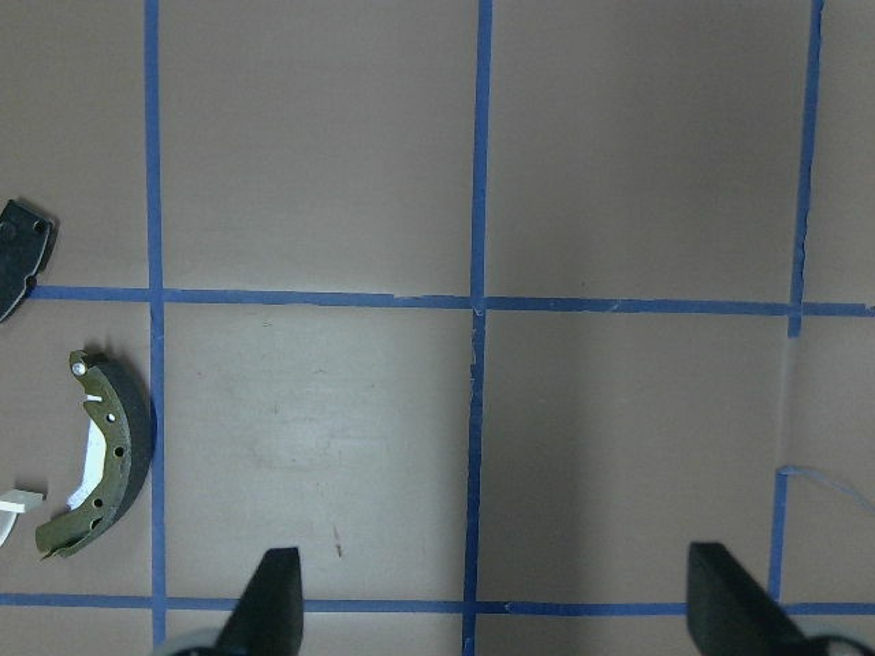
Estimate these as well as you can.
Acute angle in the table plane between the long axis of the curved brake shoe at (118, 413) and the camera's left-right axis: 76 degrees
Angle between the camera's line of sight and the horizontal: 85 degrees
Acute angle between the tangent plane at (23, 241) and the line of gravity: 87 degrees
